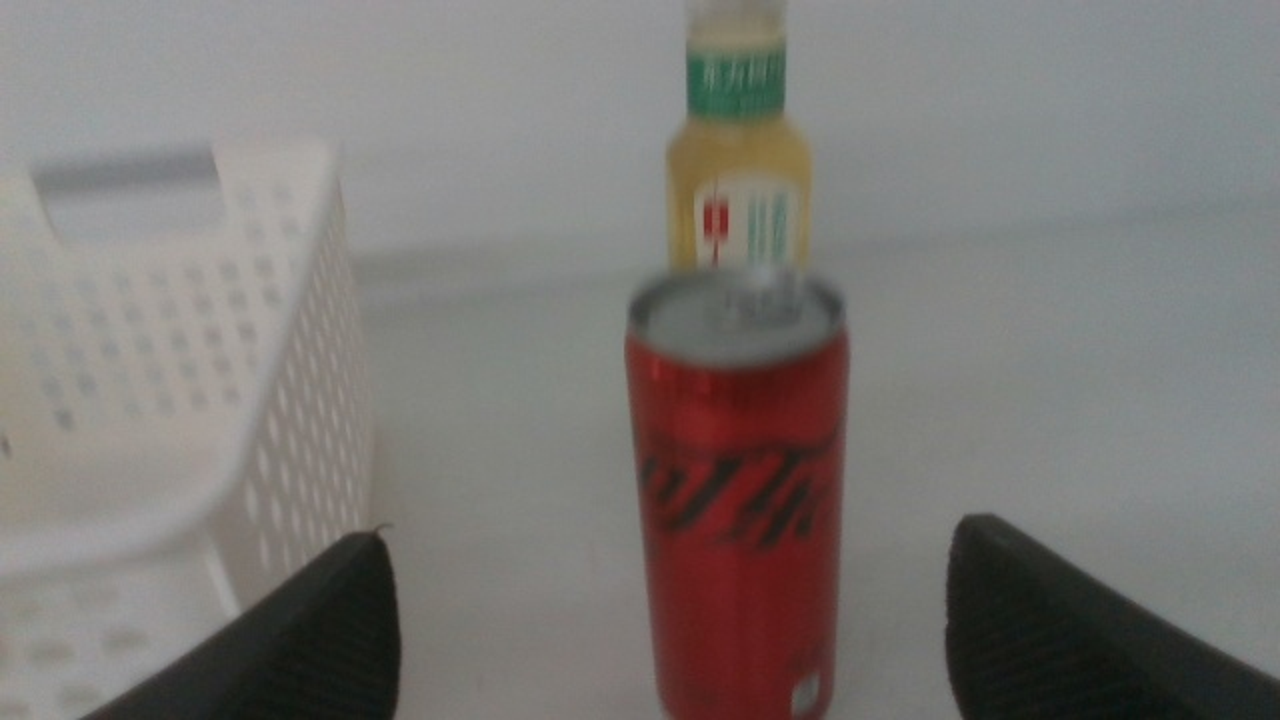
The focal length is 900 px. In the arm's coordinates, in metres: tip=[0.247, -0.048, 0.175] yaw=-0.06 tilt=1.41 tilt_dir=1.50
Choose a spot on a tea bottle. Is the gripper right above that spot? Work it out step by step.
Tea bottle: pixel (731, 171)
Where the gripper would land: below the picture
Offset right in the picture: about 0.036 m
Offset up in the picture: about 0.270 m
Picture right, in the arm's axes = (cos(yaw), sin(yaw)) = (cos(-0.06), sin(-0.06)) = (0.998, -0.060)
Picture up, in the arm's axes = (-sin(yaw), cos(yaw)) = (0.060, 0.998)
Move = offset right * picture right + offset up * picture up = 0.036 * (0.998, -0.060) + 0.270 * (0.060, 0.998) = (0.052, 0.267) m
Goal = tip + move = (0.247, -0.048) + (0.052, 0.267) = (0.299, 0.219) m
Length of the move = sqrt(0.052^2 + 0.267^2) = 0.272 m
Lined up (within 0.02 m)? 0.272 >= 0.02, so no
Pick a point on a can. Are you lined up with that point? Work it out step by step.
Can: pixel (739, 499)
Where the gripper would land: below the picture
Offset right in the picture: about 0.019 m
Offset up in the picture: about 0.085 m
Picture right, in the arm's axes = (cos(yaw), sin(yaw)) = (cos(-0.06), sin(-0.06)) = (0.998, -0.060)
Picture up, in the arm's axes = (-sin(yaw), cos(yaw)) = (0.060, 0.998)
Move = offset right * picture right + offset up * picture up = 0.019 * (0.998, -0.060) + 0.085 * (0.060, 0.998) = (0.024, 0.084) m
Goal = tip + move = (0.247, -0.048) + (0.024, 0.084) = (0.271, 0.036) m
Length of the move = sqrt(0.024^2 + 0.084^2) = 0.087 m
Lined up (within 0.02 m)? 0.087 >= 0.02, so no
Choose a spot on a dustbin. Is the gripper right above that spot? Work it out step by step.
Dustbin: pixel (163, 401)
Where the gripper would land: below the picture
Offset right in the picture: about -0.226 m
Offset up in the picture: about 0.272 m
Picture right, in the arm's axes = (cos(yaw), sin(yaw)) = (cos(-0.06), sin(-0.06)) = (0.998, -0.060)
Picture up, in the arm's axes = (-sin(yaw), cos(yaw)) = (0.060, 0.998)
Move = offset right * picture right + offset up * picture up = -0.226 * (0.998, -0.060) + 0.272 * (0.060, 0.998) = (-0.209, 0.285) m
Goal = tip + move = (0.247, -0.048) + (-0.209, 0.285) = (0.038, 0.237) m
Length of the move = sqrt((-0.209)^2 + 0.285^2) = 0.353 m
Lined up (within 0.02 m)? 0.353 >= 0.02, so no
